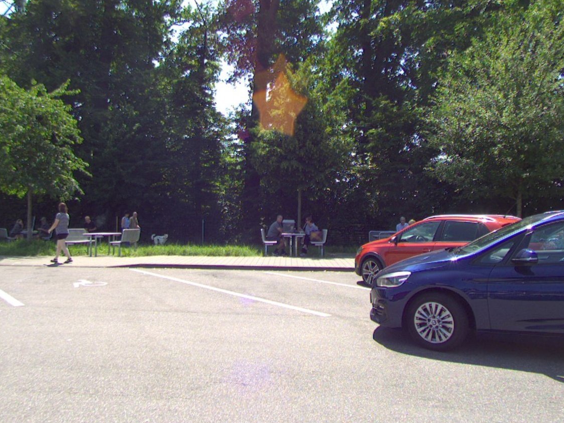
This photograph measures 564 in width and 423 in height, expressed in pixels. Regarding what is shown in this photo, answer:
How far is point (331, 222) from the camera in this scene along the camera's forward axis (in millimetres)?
25789

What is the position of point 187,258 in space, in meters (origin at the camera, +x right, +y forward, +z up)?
(-2.75, 14.34, -1.31)

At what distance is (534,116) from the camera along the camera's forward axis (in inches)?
658

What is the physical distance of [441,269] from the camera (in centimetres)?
576

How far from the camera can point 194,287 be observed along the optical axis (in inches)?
385

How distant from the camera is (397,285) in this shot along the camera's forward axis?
5911 mm

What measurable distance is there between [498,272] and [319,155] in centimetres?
1278

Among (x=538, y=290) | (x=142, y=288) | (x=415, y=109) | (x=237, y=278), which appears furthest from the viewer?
(x=415, y=109)

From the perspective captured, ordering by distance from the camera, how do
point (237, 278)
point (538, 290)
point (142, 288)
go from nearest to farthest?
point (538, 290) → point (142, 288) → point (237, 278)

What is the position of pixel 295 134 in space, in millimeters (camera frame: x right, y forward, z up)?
(440, 18036, 2677)

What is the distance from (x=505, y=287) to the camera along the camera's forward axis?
547 centimetres

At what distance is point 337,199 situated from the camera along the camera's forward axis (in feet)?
85.4

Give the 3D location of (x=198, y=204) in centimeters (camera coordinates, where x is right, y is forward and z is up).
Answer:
(-514, 3008, 43)

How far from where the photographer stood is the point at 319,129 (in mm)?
18419

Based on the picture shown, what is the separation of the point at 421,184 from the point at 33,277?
18.9 m

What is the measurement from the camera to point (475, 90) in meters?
20.9

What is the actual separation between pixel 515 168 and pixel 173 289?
1340cm

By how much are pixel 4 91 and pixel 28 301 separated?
12.1 meters

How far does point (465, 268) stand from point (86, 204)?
2621cm

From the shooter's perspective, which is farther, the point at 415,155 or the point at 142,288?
the point at 415,155

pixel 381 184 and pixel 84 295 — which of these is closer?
pixel 84 295

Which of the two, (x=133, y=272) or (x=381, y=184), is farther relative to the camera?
(x=381, y=184)

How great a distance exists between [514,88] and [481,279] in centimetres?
1493
